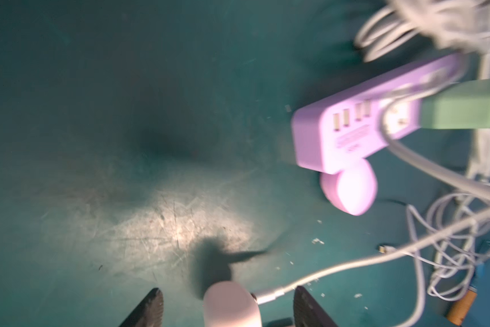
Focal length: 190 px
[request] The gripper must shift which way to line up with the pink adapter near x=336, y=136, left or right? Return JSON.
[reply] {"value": "right"}
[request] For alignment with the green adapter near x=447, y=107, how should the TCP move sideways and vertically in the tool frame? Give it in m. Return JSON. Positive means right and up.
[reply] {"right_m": 0.170, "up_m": 0.070}
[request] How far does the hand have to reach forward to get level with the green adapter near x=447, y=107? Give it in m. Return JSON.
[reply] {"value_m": 0.095}
